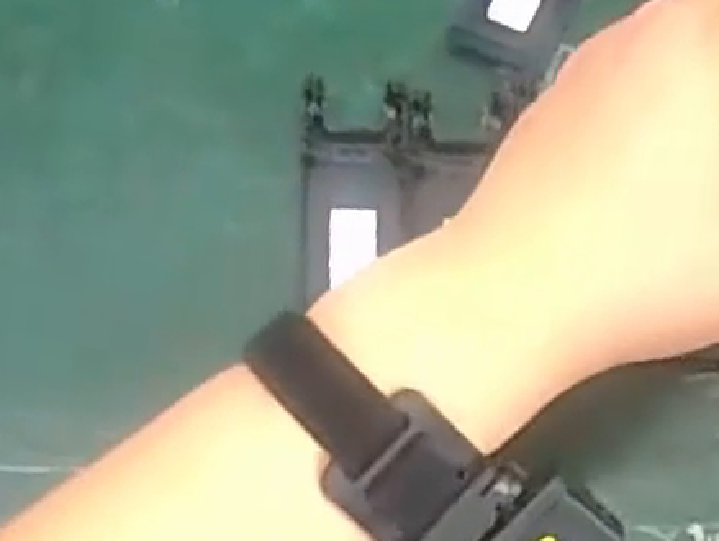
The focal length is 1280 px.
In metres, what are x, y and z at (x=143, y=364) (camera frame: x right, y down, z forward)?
(-0.073, 0.032, 0.430)

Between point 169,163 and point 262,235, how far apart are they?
0.146ft

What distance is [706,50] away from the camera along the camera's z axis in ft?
1.077

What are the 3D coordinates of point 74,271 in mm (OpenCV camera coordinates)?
(-98, 0, 436)

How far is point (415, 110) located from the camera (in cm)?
46.4

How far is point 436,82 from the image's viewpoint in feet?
1.555

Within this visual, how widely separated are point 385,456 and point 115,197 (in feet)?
0.570

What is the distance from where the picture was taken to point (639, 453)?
0.419 m

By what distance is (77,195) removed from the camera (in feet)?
1.473

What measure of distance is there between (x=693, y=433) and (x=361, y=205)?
0.136 m

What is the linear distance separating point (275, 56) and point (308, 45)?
0.013 m

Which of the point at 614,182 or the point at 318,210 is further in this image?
the point at 318,210

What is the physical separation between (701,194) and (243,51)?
0.680ft

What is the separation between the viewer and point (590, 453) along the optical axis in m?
0.415

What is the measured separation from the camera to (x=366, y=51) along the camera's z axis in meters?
0.481

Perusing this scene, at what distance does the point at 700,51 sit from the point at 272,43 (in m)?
0.196

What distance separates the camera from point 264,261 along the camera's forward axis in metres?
0.444

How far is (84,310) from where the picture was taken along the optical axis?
0.431 metres

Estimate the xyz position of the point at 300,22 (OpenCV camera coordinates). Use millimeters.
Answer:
(-23, -95, 488)
